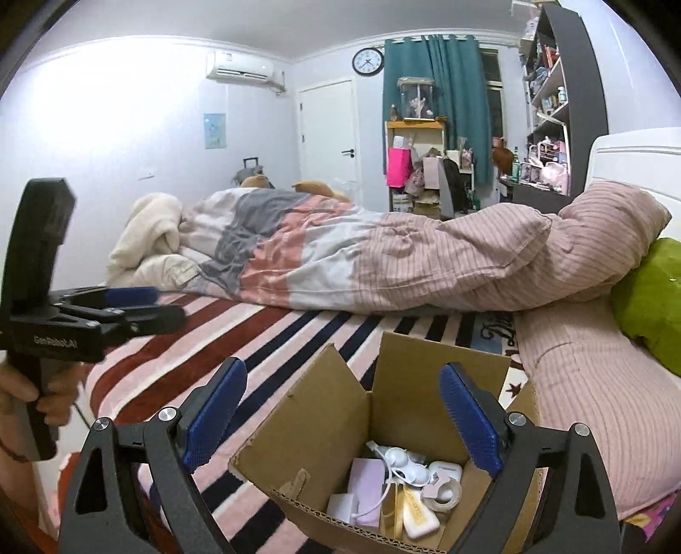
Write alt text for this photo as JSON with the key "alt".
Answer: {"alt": "Gripper jaws with blue pads in front of an open box of small items on a striped bed in a bedroom"}
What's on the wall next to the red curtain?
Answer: The curtain is actually teal, and a round clock hangs on the wall beside it.
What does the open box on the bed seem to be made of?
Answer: Brown corrugated cardboard
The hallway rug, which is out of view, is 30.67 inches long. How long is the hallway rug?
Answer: 30.67 inches
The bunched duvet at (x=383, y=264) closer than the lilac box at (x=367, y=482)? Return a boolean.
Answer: False
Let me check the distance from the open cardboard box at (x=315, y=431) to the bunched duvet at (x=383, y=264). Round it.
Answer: About 15 in.
